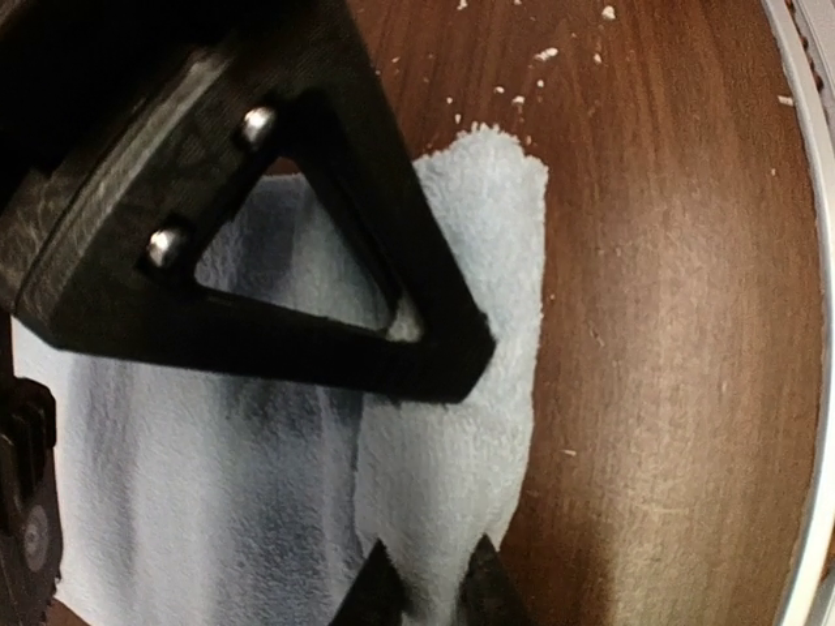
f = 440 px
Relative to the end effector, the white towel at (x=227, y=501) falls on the left.
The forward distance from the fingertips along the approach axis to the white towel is 0.7in.
